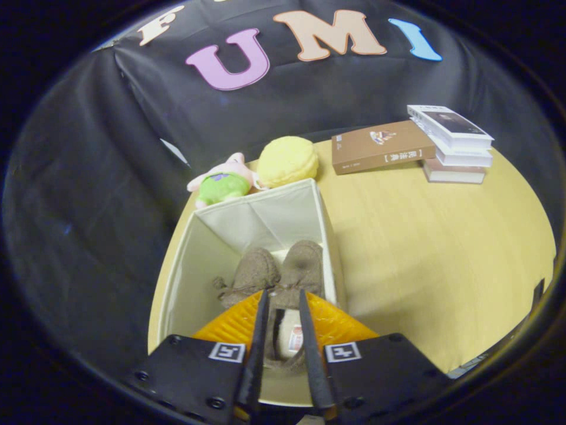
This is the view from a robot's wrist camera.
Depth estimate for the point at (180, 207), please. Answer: approx. 79.5 cm
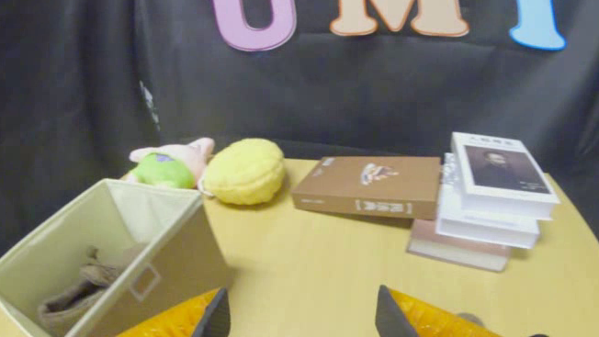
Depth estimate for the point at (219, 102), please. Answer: approx. 94.7 cm
